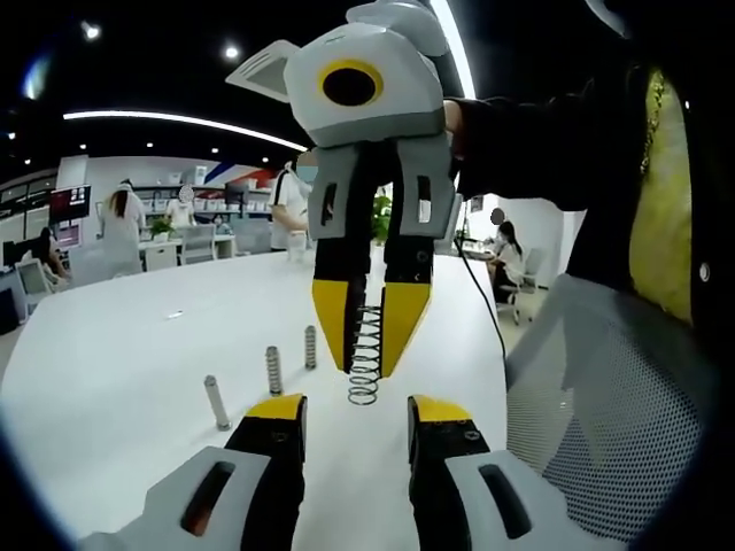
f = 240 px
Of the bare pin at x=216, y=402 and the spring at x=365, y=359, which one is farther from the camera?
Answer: The bare pin.
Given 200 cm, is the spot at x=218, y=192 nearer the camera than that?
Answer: No.
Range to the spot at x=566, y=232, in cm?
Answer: 327.5 cm.
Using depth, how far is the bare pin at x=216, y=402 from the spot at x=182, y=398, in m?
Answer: 0.084 m.
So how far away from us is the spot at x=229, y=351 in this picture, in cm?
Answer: 30.8 cm.
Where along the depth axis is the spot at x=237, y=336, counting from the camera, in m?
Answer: 0.355 m.
